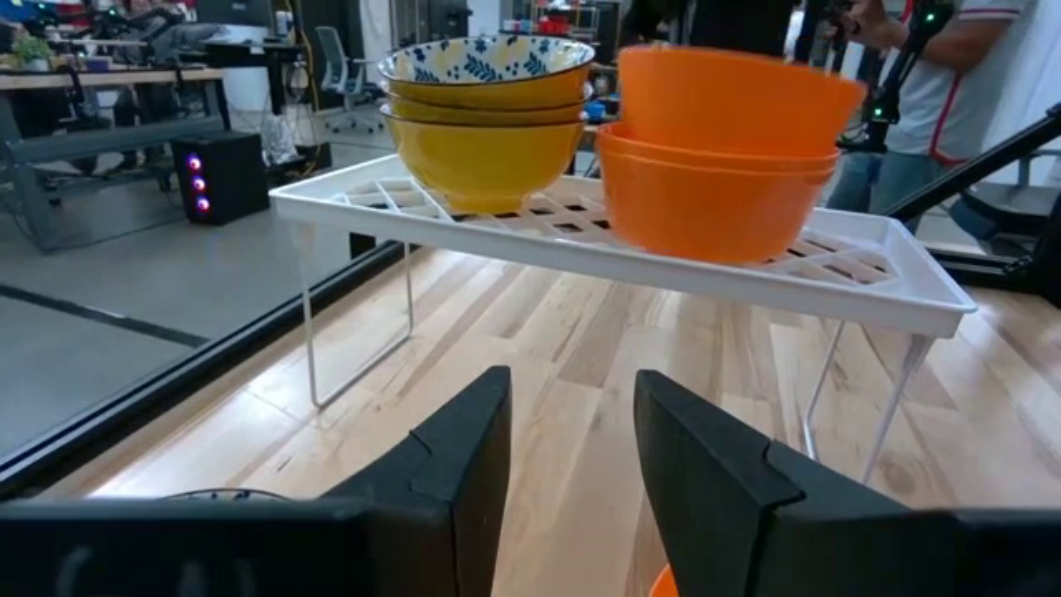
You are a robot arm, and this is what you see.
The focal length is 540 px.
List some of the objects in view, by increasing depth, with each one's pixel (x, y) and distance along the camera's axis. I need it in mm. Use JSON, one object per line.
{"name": "white metal shelf rack", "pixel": [861, 269], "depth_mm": 270}
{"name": "yellow patterned bowl", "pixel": [402, 106], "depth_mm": 279}
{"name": "yellow patterned bowl", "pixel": [476, 168], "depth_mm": 287}
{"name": "yellow patterned bowl", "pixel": [494, 72], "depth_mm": 309}
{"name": "wooden workbench", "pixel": [977, 427], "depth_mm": 396}
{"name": "potted plant", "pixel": [32, 53], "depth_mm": 2177}
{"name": "black computer tower", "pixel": [221, 176], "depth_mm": 3114}
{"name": "office chair", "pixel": [355, 92], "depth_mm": 4279}

